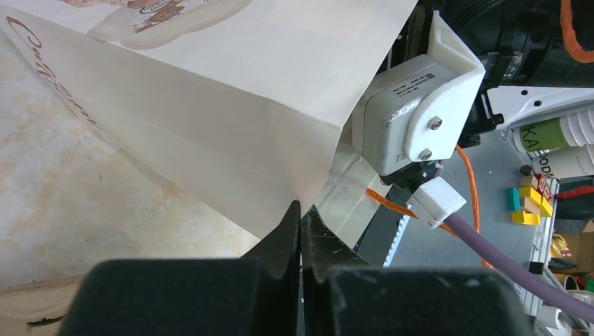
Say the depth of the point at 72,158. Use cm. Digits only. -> 27.2
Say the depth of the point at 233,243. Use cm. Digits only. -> 33.9
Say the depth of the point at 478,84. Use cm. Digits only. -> 12.0
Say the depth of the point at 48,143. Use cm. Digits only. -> 26.5
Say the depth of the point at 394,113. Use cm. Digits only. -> 11.5
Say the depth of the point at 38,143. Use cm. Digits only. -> 26.1
